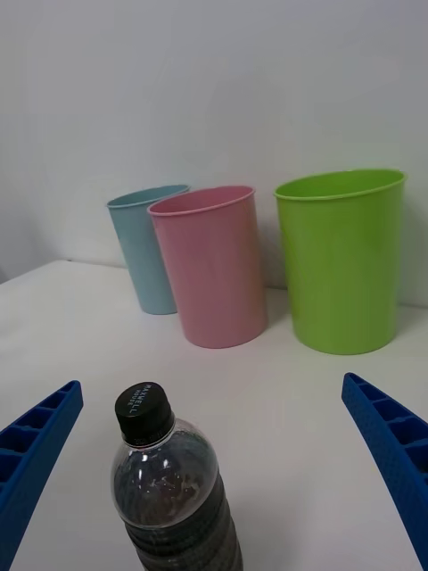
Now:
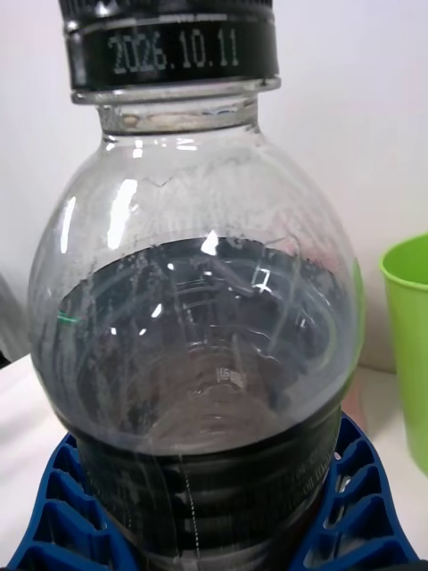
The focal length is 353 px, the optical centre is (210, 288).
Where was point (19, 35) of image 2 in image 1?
out of view
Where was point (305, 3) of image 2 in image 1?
out of view
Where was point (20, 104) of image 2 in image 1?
out of view
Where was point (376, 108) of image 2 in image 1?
[283, 79]
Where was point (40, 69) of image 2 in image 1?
out of view
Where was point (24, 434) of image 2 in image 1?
out of view
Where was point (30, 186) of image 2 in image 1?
out of view
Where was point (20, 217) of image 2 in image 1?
out of view
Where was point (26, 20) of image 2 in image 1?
out of view
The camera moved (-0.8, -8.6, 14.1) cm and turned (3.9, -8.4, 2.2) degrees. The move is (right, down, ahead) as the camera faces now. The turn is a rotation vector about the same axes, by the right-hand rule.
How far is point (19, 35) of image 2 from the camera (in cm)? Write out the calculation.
In image 1: out of view, so can't triangulate
Depth: about 75.6 cm
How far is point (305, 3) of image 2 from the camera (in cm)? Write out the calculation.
In image 1: out of view, so can't triangulate
Depth: about 38.3 cm
